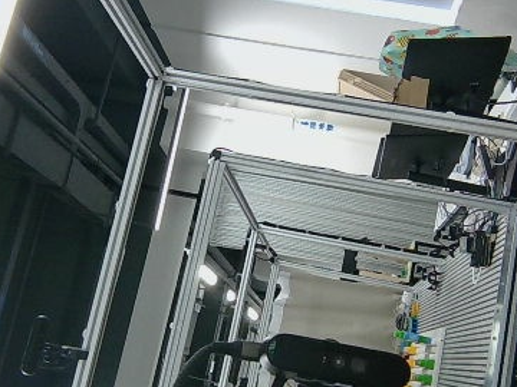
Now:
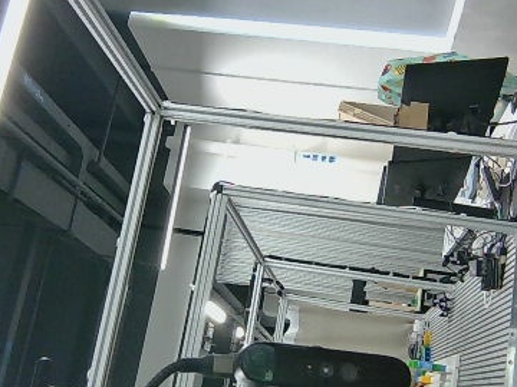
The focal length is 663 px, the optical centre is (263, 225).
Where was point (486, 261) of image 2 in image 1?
[476, 238]
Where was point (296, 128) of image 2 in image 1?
[297, 100]
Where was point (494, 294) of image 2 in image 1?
[483, 271]
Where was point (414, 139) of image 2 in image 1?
[412, 117]
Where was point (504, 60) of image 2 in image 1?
[507, 39]
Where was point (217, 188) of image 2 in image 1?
[215, 154]
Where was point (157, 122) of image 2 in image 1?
[159, 88]
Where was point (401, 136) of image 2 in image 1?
[400, 114]
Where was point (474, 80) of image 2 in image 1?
[476, 58]
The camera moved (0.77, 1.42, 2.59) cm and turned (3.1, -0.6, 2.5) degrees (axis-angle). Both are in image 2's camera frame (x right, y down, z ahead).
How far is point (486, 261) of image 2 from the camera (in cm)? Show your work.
Match in image 1: (476, 238)
Lens distortion: small
Without the rotation = (476, 238) rotated by (-3.1, 0.6, -2.5) degrees = (485, 265)
Disparity in y = 265 - 261 = 4 px, too small to triangulate
Depth ~ 219.9 cm
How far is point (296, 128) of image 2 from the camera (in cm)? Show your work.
Match in image 1: (297, 100)
Lens distortion: small
Without the rotation = (297, 100) rotated by (-3.1, 0.6, -2.5) degrees = (299, 135)
Disparity in y = 135 - 128 = 7 px, too small to triangulate
Depth ~ 145.5 cm
